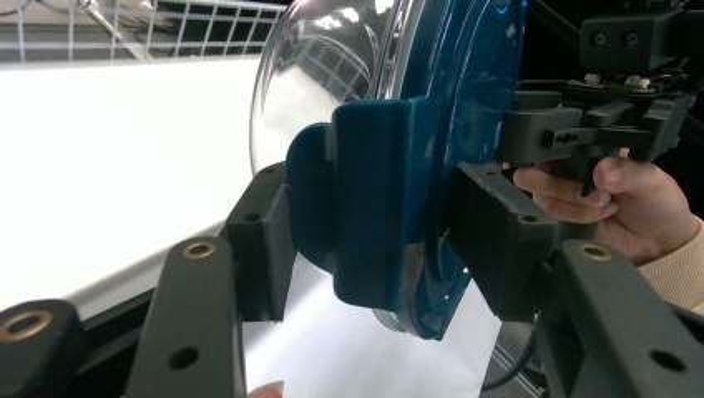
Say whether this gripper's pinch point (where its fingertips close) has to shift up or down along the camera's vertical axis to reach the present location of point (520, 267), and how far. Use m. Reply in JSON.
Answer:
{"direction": "down", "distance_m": 0.020}

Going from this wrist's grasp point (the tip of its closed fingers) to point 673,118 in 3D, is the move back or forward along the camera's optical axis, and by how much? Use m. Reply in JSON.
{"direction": "forward", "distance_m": 0.076}

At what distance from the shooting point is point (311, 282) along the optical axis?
0.465 m

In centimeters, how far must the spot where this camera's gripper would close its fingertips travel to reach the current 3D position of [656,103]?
18.0

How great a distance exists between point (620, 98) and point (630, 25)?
0.041 metres

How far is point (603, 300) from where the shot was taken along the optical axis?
0.192ft

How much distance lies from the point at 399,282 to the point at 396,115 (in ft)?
0.146

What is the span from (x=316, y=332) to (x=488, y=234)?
37.1 centimetres

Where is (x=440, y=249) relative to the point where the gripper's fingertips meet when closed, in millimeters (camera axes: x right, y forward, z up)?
(25, 12, -21)

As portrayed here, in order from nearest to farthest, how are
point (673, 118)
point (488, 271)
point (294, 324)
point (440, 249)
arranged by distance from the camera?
point (488, 271), point (440, 249), point (673, 118), point (294, 324)

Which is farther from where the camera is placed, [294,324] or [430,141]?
[294,324]

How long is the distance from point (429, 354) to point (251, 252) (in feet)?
1.524

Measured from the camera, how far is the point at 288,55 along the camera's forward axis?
0.154 m

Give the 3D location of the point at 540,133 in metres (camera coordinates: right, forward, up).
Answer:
(0.089, 0.170, 0.031)

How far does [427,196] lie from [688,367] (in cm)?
6.3

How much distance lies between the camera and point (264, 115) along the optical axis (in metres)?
0.167

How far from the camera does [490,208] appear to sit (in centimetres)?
8.9

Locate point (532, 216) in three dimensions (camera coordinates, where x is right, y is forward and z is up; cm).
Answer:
(4.0, 7.9, -0.4)

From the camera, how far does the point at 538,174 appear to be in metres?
0.250

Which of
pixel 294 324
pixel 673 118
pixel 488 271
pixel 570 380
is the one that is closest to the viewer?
pixel 570 380

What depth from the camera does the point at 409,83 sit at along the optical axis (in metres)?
0.093

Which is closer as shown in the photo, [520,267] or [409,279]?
[520,267]

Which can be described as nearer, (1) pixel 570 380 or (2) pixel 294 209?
(1) pixel 570 380

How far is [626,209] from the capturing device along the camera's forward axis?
24.4 centimetres

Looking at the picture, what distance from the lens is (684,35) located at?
0.644 ft

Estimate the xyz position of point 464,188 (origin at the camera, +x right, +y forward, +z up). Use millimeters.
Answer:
(32, 102, 3)

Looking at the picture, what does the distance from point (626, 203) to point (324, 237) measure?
9.23 inches
